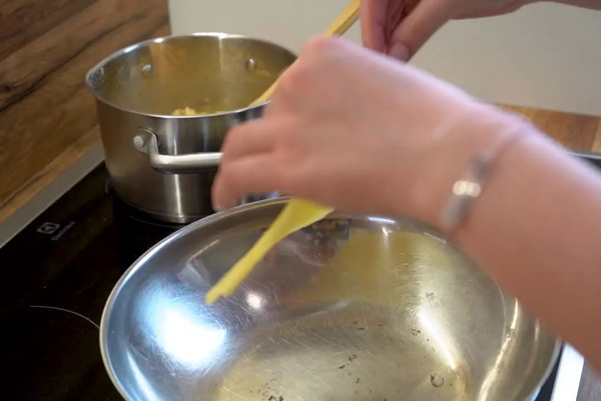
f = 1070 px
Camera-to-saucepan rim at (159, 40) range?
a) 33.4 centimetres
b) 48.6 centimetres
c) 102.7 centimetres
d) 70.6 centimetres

c)

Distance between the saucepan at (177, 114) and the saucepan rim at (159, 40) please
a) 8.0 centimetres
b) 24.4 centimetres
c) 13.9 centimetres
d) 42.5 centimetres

a)

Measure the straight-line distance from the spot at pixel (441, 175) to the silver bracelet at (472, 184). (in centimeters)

1.6 centimetres.

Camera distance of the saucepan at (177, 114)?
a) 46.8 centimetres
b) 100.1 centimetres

b)

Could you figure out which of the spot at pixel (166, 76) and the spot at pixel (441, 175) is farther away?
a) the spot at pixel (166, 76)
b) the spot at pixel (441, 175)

a)

